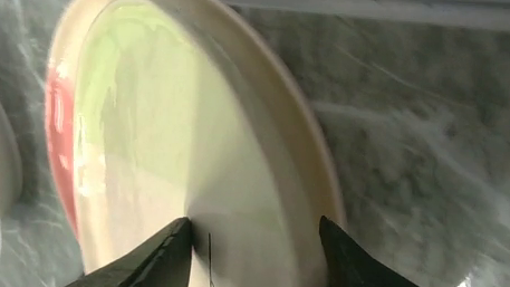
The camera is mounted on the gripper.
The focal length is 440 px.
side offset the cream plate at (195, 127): 1.9 cm to the left
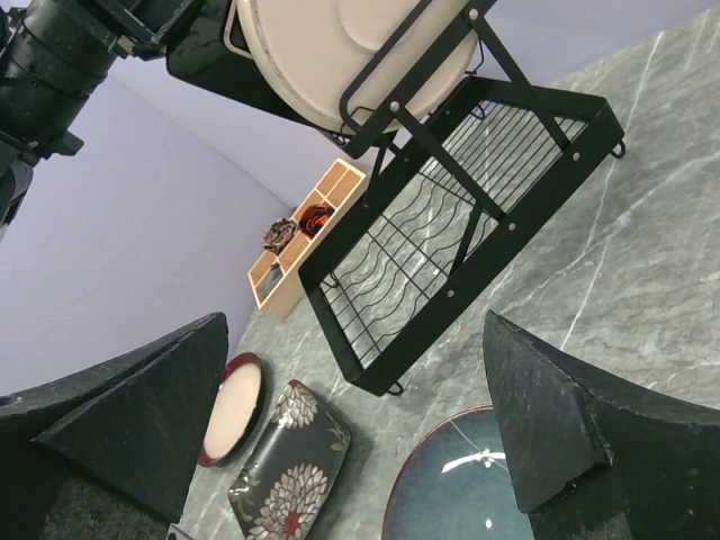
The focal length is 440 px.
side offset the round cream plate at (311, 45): 4.0 cm to the left
